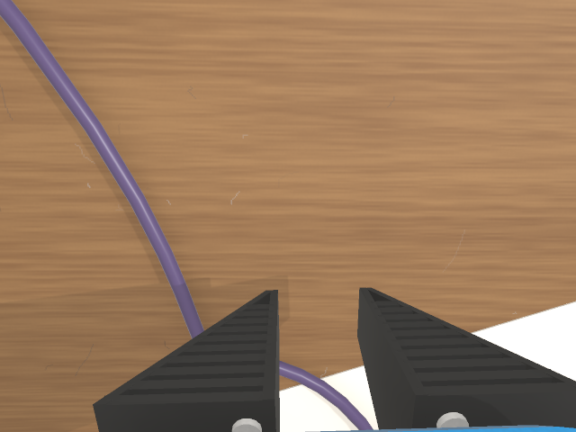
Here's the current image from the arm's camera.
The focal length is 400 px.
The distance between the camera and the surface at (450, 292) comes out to 0.15 metres.
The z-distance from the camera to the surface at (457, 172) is 0.14 metres.
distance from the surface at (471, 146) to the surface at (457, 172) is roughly 0.01 metres
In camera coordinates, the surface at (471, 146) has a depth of 0.14 metres.
